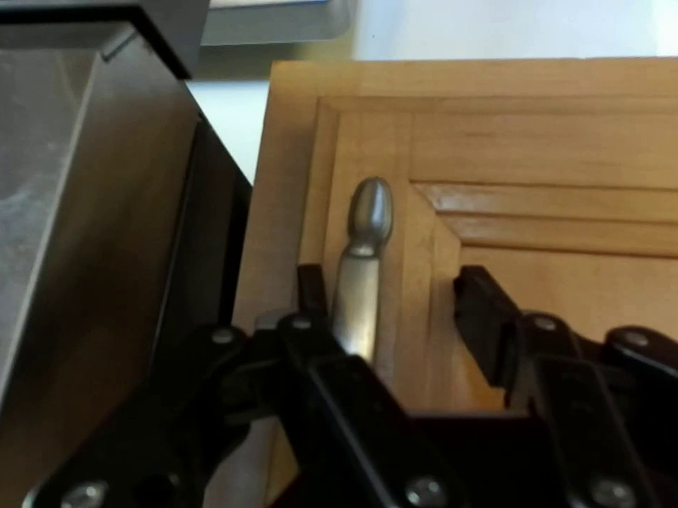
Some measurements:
Along the optical axis, what's the offset from the spot at pixel x=508, y=369 to the spot at pixel x=181, y=268 (meters)? Format: JSON
=> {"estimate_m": 0.029}
The spot at pixel x=484, y=224 is how far from the camera (meters)? Format: JSON
=> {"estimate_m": 0.180}
Is the spot at pixel x=665, y=235 farther from the camera than the spot at pixel x=323, y=372, or is it the other way around? Format: JSON
=> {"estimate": "spot at pixel x=665, y=235"}
depth of the spot at pixel x=175, y=456
In meters, please. Format: JSON
=> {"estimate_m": 0.084}
Quick one: depth of the spot at pixel x=302, y=147 (meters)? Format: JSON
=> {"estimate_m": 0.213}
Say how far the spot at pixel x=175, y=456 is from the spot at pixel x=484, y=224. In meters, please. Format: JSON
=> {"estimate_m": 0.130}
